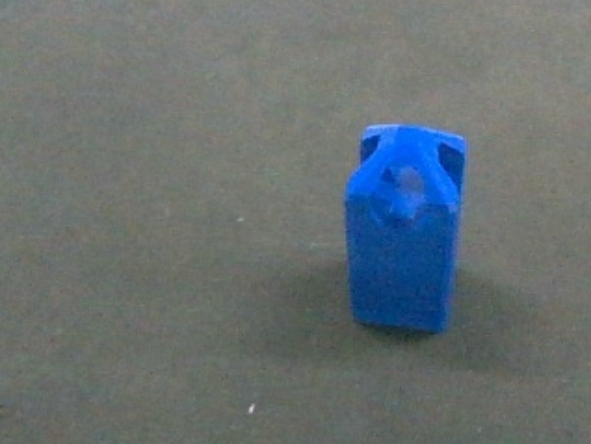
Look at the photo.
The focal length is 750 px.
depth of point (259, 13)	23in.
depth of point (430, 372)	13in.
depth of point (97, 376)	14in.
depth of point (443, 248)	12in.
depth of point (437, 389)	13in.
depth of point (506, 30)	22in.
